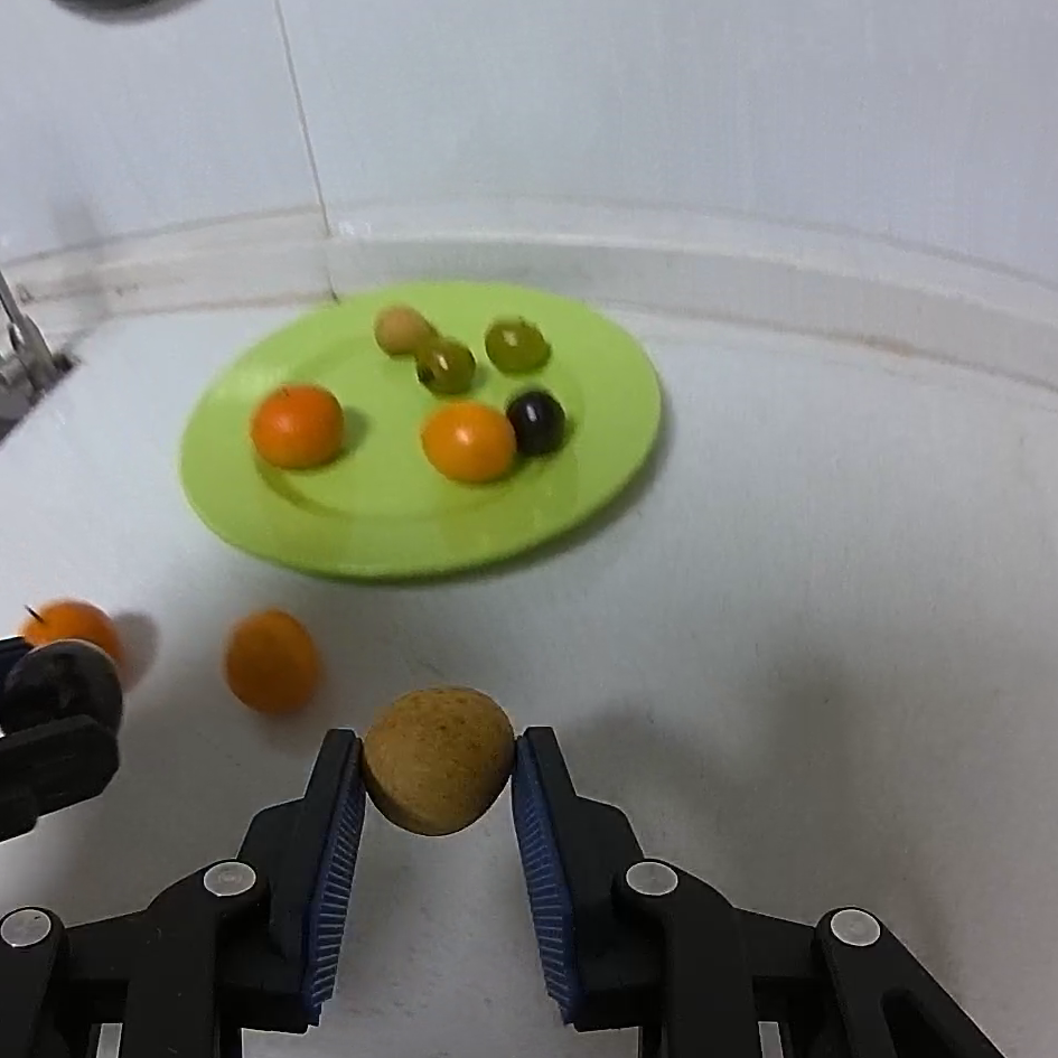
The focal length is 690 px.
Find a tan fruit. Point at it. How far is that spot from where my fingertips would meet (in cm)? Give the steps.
Where the fingertips would meet: at (442, 753), depth ≈ 12.9 cm
Tan fruit: at (437, 774), depth ≈ 10.4 cm
Forward = object depth - fingertip depth = 10.4 - 12.9 = -2.5 cm
Right of the fingertips ≈ -0.1 cm
Down from the fingertips ≈ -0.4 cm
Total distance = sqrt(forward^2 + right^2 + down^2) = sqrt((-2.5)^2 + (-0.1)^2 + (-0.4)^2) = 2.5 cm
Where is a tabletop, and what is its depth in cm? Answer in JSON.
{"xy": [933, 690], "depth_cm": 19.0}
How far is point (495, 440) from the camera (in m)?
0.260
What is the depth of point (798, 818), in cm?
17.3
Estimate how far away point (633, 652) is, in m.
0.221
